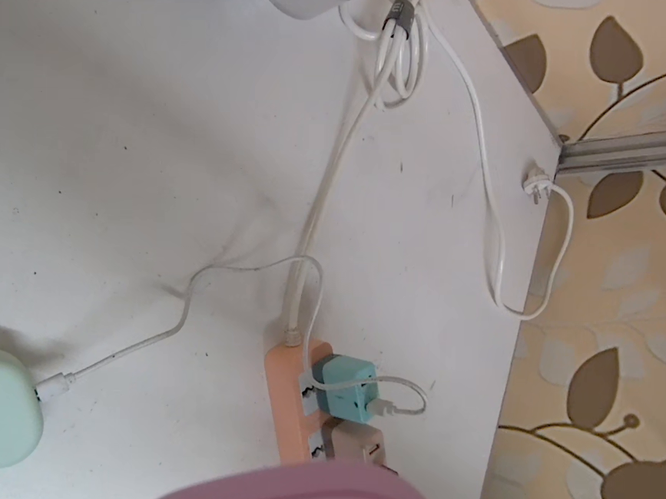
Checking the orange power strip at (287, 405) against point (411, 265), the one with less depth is the orange power strip at (287, 405).
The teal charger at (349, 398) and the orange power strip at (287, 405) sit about five centimetres from each other.
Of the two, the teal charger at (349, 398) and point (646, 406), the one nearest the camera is the teal charger at (349, 398).
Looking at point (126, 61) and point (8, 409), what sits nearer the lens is point (8, 409).
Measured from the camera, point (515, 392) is seventy-eight centimetres away.
